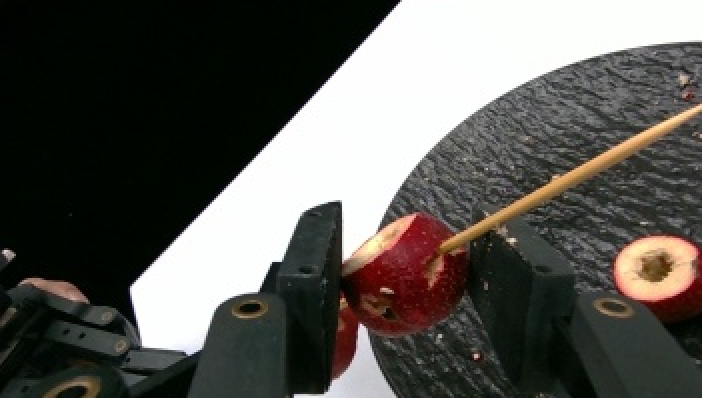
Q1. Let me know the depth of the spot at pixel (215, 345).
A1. 0.061 metres

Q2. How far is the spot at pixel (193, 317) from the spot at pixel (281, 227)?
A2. 0.111 metres

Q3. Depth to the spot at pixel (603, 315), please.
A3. 0.065 metres

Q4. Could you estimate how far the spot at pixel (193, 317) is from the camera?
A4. 0.385 metres

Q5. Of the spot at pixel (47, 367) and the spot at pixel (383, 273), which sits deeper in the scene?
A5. the spot at pixel (47, 367)

